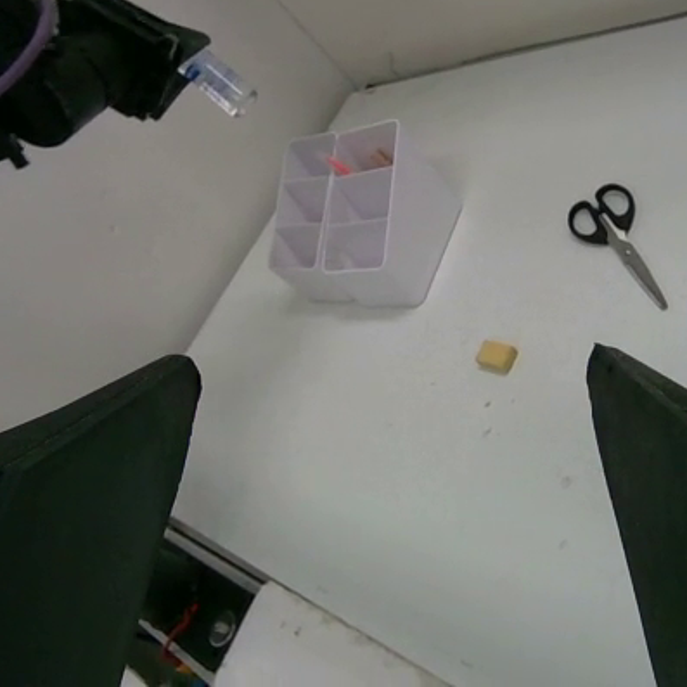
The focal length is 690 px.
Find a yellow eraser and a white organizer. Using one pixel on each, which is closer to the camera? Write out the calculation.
Yellow eraser: at (499, 357), depth ≈ 61.0 cm
White organizer: at (364, 236), depth ≈ 72.7 cm
Comparison: 61.0 < 72.7
Answer: yellow eraser
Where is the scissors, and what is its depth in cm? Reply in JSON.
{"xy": [613, 218], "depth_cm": 62.9}
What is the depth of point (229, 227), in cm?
103.5
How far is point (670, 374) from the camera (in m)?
0.51
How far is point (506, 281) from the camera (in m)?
0.67
